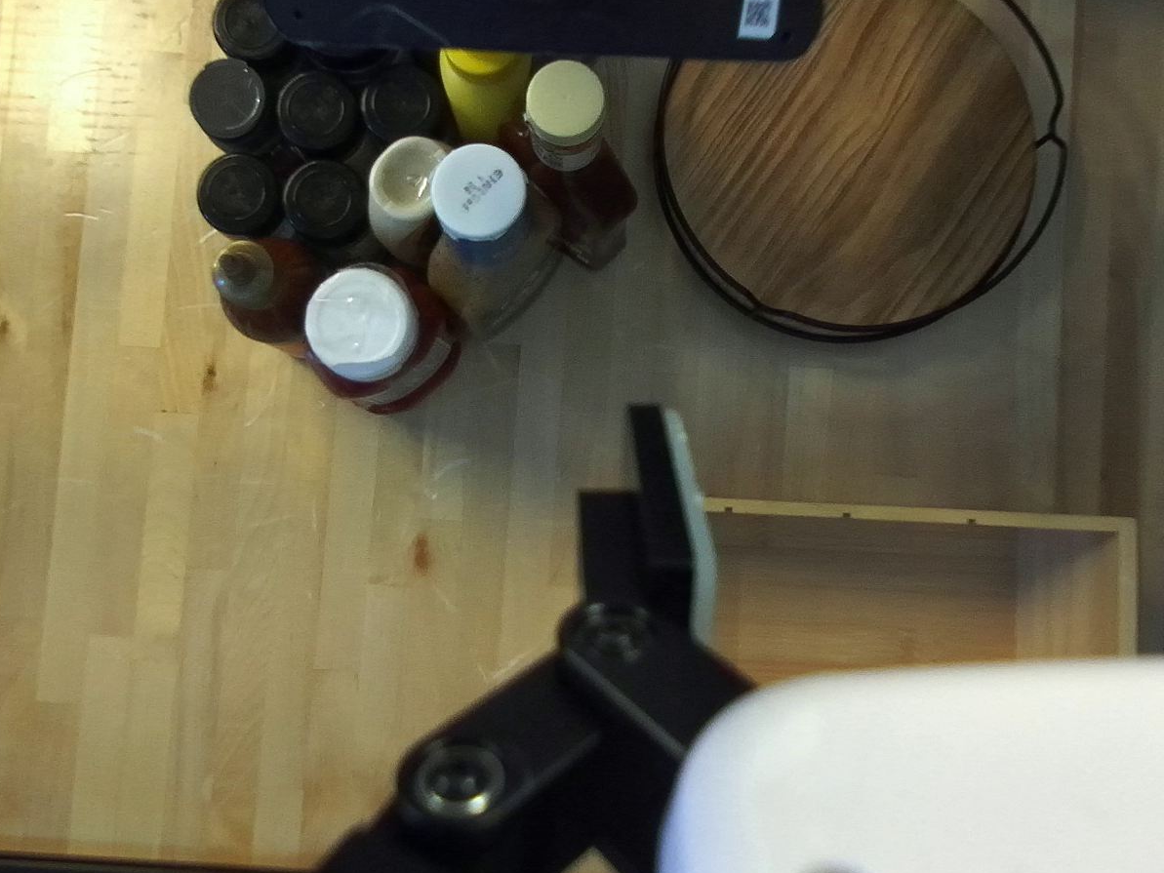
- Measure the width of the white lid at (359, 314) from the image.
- 5.5 cm
